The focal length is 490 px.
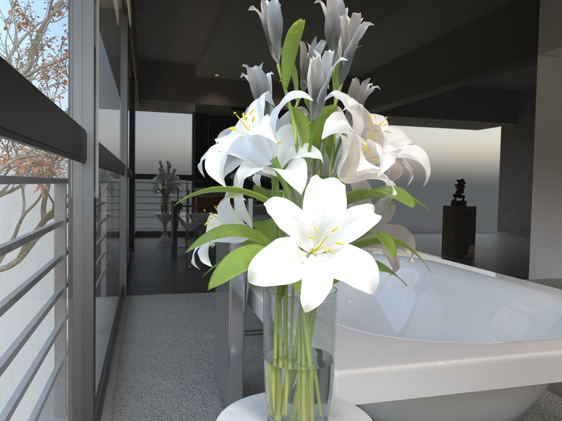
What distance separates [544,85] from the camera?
16.5 feet

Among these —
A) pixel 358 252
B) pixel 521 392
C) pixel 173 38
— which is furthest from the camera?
pixel 173 38

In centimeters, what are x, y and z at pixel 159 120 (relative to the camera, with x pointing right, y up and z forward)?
(-100, 70, 401)

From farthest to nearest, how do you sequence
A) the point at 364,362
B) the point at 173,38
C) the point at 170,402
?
the point at 173,38
the point at 170,402
the point at 364,362

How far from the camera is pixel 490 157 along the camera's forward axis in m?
4.88

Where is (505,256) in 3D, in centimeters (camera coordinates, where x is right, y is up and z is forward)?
(230, -52, 499)

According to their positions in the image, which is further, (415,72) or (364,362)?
(415,72)

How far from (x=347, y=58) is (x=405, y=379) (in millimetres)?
776

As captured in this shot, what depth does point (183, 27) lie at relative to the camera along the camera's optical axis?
403 centimetres

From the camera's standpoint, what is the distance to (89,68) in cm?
139

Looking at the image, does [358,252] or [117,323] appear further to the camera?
[117,323]

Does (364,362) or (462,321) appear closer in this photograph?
(364,362)

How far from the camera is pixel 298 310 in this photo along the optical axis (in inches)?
33.7

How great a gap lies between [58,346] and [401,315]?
1820 mm

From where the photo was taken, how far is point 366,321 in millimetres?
2896

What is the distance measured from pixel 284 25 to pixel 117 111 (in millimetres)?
1608

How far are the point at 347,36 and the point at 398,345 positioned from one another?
0.86 metres

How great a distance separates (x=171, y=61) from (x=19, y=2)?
2742mm

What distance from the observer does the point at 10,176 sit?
2.53 m

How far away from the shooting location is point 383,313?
289cm

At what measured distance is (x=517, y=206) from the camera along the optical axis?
4997 mm

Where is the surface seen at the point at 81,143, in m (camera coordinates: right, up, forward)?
(-0.52, 0.16, 1.28)

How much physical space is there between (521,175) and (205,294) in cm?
339
